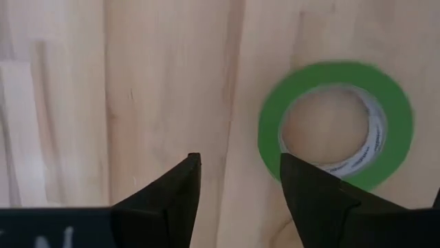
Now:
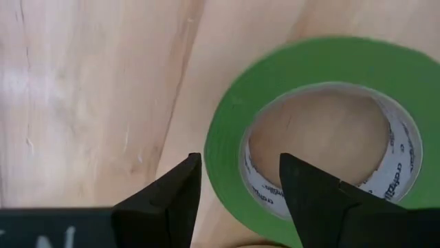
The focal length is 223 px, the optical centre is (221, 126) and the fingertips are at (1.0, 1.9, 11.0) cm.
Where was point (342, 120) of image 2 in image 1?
[336, 112]
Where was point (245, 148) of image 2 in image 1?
[282, 138]
